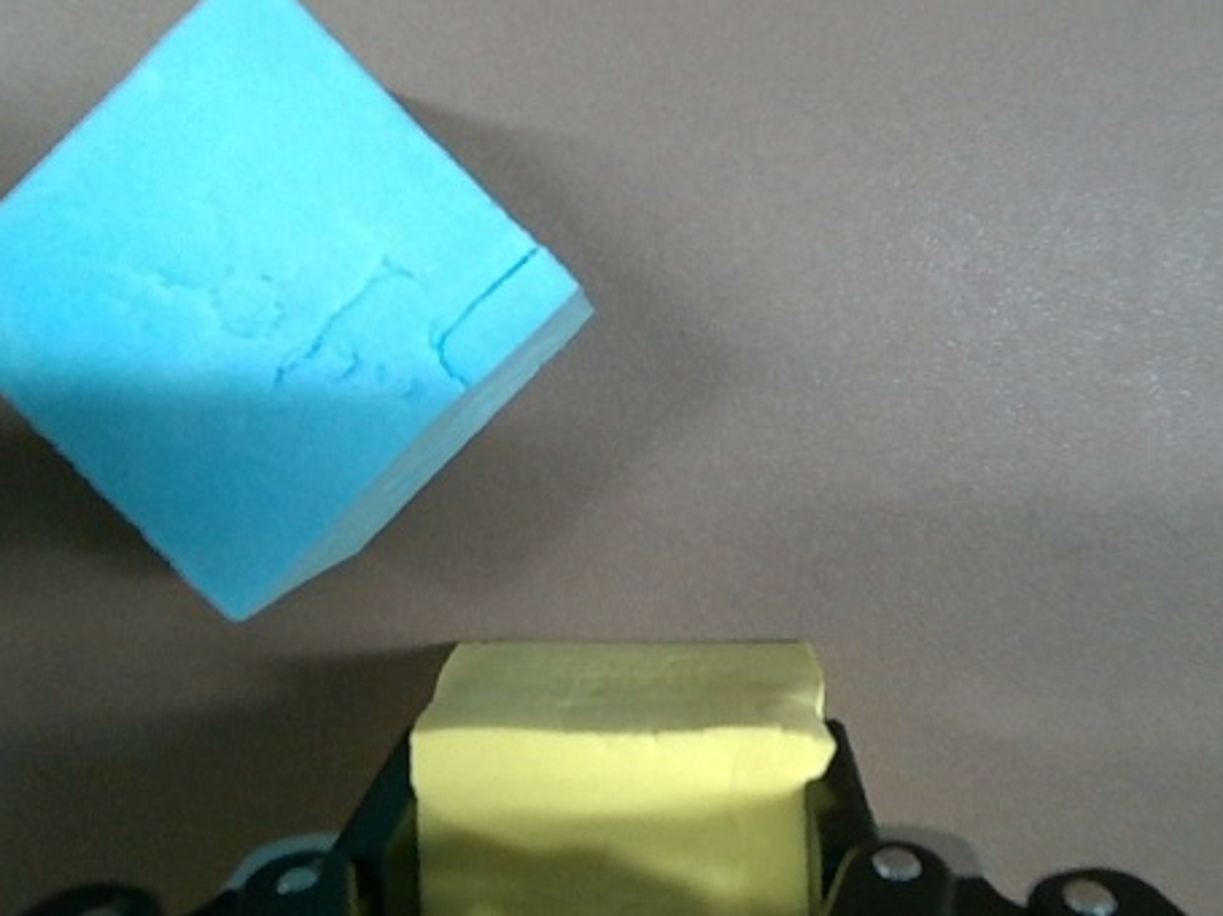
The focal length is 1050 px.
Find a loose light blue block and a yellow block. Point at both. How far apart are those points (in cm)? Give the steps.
Loose light blue block: at (243, 362), depth ≈ 13.1 cm
Yellow block: at (620, 793), depth ≈ 12.9 cm
Difference across the image ≈ 7.2 cm
Depth difference = 13.1 - 12.9 = 0.2 cm
Straight-line distance = sqrt(difference across the image^2 + depth difference^2) = sqrt(7.2^2 + 0.2^2) = 7.2 cm
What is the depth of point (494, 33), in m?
0.190
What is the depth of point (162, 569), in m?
0.187
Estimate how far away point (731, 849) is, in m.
0.130
